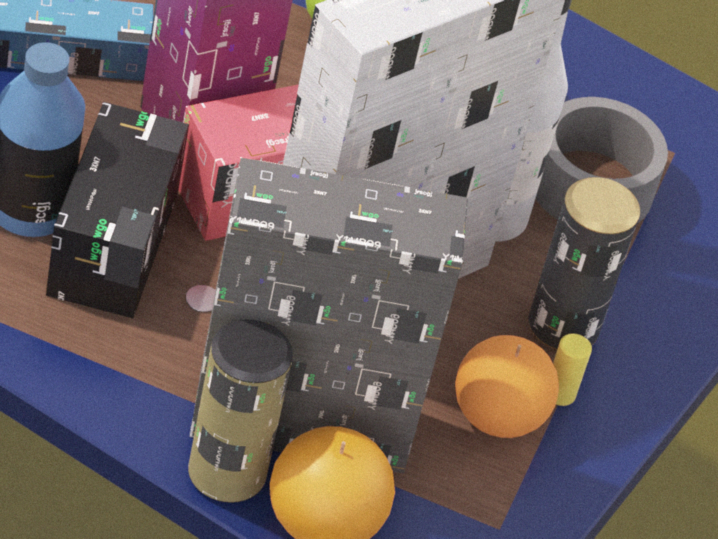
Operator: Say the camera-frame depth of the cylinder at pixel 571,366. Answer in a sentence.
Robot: The camera is 1.98 m from the cylinder at pixel 571,366.
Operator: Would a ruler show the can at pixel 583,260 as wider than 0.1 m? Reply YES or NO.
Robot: NO
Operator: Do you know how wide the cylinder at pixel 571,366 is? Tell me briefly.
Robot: 0.02 m, roughly.
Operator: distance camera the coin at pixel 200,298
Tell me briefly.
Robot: Looks like 2.02 m.
